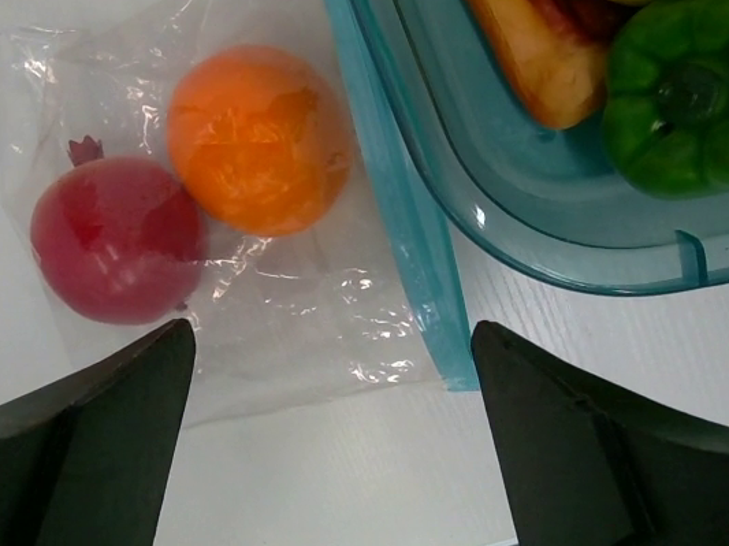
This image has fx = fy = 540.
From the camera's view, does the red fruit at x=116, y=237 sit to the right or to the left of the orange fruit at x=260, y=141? left
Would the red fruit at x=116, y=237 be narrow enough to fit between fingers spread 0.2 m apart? yep
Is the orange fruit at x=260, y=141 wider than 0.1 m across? nope
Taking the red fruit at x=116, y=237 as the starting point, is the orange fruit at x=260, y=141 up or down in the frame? up
